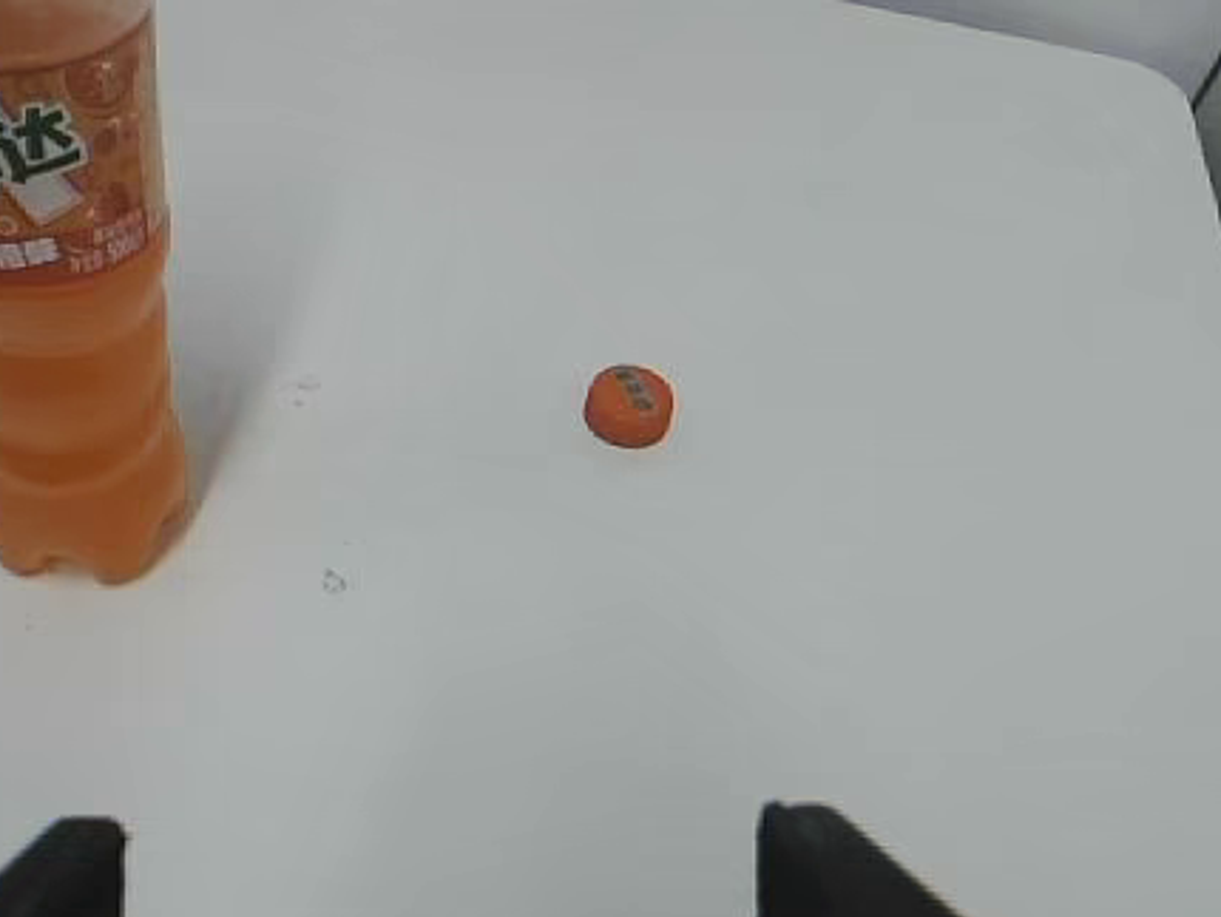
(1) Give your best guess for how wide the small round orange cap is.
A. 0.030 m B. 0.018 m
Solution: A
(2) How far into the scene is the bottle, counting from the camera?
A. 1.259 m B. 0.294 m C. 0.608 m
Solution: B
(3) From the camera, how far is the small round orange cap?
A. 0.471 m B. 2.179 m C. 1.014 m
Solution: A
